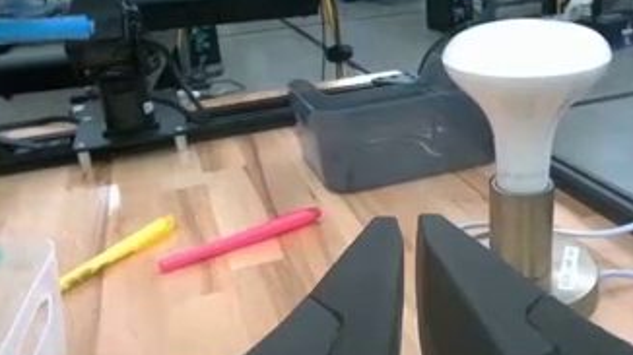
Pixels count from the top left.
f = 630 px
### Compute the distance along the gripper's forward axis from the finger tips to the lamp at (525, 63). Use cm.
I'd say 23.2 cm.

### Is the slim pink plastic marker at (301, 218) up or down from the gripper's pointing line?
It's down.

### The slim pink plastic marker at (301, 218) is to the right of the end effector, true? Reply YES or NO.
NO

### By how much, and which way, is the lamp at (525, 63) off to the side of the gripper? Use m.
Around 0.083 m to the right.

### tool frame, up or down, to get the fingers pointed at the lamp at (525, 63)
Move down.

